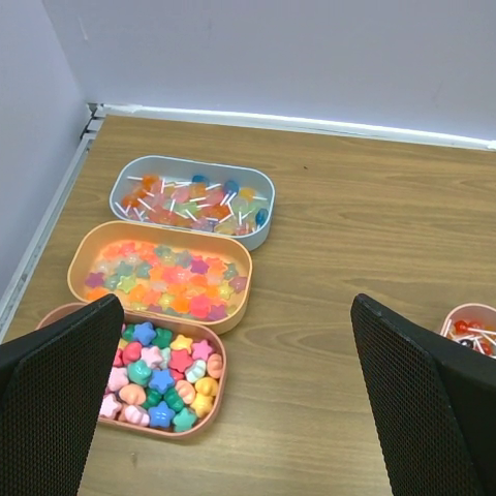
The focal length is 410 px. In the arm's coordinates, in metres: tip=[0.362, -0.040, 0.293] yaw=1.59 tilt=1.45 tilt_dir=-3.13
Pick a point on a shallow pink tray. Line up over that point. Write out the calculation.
Shallow pink tray: pixel (194, 331)
Going straight down, the gripper lands at: (243, 431)
Offset right in the image ≈ -0.048 m
Offset up in the image ≈ 0.088 m
Image right, in the arm's axes = (cos(yaw), sin(yaw)) = (cos(1.59), sin(1.59)) = (-0.019, 1.000)
Image up, in the arm's axes = (-sin(yaw), cos(yaw)) = (-1.000, -0.019)
Move = offset right × image right + offset up × image up = -0.048 × (-0.019, 1.000) + 0.088 × (-1.000, -0.019) = (-0.087, -0.050) m
New position = tip + move = (0.362, -0.040) + (-0.087, -0.050) = (0.275, -0.090) m
Distance to move = √((-0.087)² + (-0.050)²) = 0.100 m
Lined up already (within 0.02 m)? 0.100 ≥ 0.02, so no
